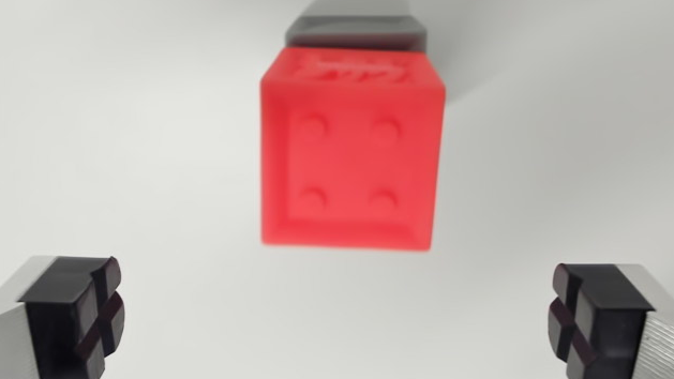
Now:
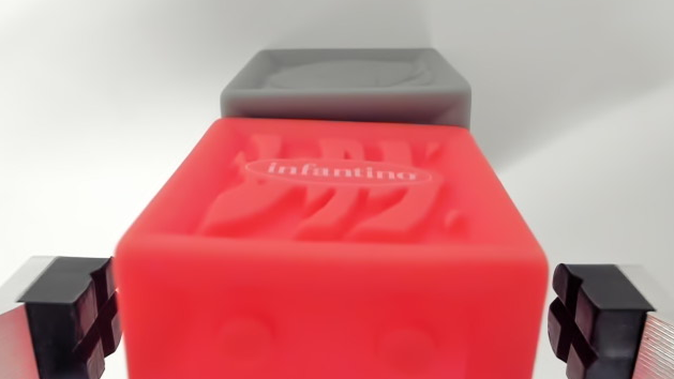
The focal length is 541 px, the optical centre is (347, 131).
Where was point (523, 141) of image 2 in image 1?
[470, 78]
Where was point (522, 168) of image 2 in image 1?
[469, 96]
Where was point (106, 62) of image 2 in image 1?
[199, 25]
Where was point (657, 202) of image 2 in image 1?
[559, 119]
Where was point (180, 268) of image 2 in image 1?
[289, 87]
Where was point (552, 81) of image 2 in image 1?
[487, 37]
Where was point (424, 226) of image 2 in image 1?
[394, 79]
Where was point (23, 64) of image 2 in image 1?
[144, 26]
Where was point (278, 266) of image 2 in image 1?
[329, 89]
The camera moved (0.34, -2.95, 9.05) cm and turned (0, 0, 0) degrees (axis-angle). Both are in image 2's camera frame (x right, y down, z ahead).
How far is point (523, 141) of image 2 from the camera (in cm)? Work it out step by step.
In image 1: (470, 78)
Lens distortion: small
Corrected for the turn = (470, 78) rotated by (0, 0, 0) degrees = (470, 78)
Disparity in y = 78 − 141 = -63 px
Pixels from centre = 78 − 131 = -53 px
Depth = (focal length × move down − pixels from centre × move ahead) / disparity = (541 × (-2.95) − (-53) × 9.05) / (-63) = (-1595.95 − (-479.65)) / (-63) = -1116.3 / (-63) = 17.7 cm
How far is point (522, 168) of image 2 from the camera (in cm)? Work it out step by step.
In image 1: (469, 96)
Lens distortion: small
Corrected for the turn = (469, 96) rotated by (0, 0, 0) degrees = (469, 96)
Disparity in y = 96 − 168 = -72 px
Pixels from centre = 96 − 131 = -35 px
Depth = (focal length × move down − pixels from centre × move ahead) / disparity = (541 × (-2.95) − (-35) × 9.05) / (-72) = (-1595.95 − (-316.75)) / (-72) = -1279.2 / (-72) = 17.8 cm
